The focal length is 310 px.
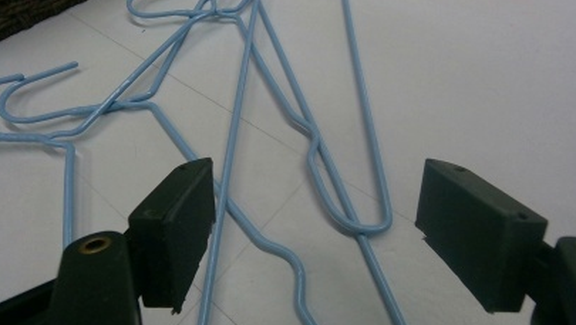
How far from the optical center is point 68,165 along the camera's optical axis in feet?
0.612

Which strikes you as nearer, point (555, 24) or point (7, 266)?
point (7, 266)

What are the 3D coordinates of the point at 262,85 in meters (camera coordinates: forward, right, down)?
(0.224, -0.018, -0.055)

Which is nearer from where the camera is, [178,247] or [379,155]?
[178,247]

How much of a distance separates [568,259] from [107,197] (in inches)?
7.68

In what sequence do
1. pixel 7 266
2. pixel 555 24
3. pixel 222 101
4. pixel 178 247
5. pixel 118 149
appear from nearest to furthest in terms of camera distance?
pixel 178 247 < pixel 7 266 < pixel 118 149 < pixel 222 101 < pixel 555 24

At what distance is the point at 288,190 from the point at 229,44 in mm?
145

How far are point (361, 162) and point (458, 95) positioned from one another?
3.60 inches

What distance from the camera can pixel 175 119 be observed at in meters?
0.207

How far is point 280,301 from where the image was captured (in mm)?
141

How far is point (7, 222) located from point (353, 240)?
187mm

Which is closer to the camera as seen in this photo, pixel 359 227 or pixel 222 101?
pixel 359 227

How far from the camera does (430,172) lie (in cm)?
9.3

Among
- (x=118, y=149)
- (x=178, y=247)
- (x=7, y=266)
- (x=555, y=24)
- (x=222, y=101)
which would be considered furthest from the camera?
(x=555, y=24)

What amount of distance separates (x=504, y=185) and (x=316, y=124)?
4.45 inches

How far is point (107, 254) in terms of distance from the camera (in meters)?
0.061

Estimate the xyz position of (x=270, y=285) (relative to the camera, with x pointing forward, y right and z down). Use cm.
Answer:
(14.5, -0.8, 5.8)

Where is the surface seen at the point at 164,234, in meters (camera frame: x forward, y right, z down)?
(0.066, -0.027, 0.016)

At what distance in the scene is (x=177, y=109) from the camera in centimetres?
21.2

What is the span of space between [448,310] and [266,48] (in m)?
0.212

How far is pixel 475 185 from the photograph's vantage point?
0.080 meters

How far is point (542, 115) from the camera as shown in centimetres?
19.9

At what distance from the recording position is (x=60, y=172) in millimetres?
186
